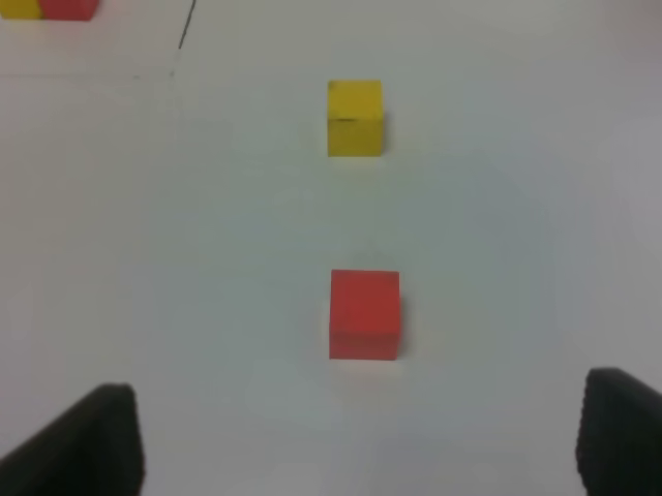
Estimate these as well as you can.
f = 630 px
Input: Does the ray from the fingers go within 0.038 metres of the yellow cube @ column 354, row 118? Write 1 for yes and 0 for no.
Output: 1
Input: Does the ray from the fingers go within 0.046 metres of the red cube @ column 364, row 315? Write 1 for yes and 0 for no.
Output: 0
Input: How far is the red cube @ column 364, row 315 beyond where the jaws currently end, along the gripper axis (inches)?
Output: 8.4 inches.
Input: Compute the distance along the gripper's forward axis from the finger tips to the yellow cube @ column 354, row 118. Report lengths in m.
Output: 0.349 metres in the pointing direction.
